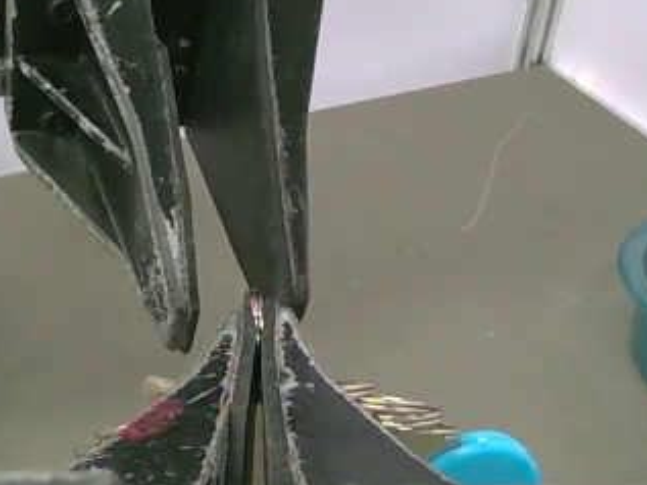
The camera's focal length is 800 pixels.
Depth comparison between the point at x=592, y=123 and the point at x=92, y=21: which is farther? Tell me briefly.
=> That would be the point at x=592, y=123.
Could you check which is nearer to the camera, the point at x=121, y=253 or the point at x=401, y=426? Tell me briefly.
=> The nearer one is the point at x=121, y=253.
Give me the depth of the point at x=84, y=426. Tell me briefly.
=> 20.6 inches.
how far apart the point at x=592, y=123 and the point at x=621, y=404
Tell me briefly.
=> Roughly 15.6 inches in a straight line.
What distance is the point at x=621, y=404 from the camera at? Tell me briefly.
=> 22.4 inches, roughly.
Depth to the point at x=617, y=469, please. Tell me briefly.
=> Roughly 20.8 inches from the viewpoint.
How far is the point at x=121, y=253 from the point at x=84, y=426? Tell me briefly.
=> Roughly 15.2 inches.
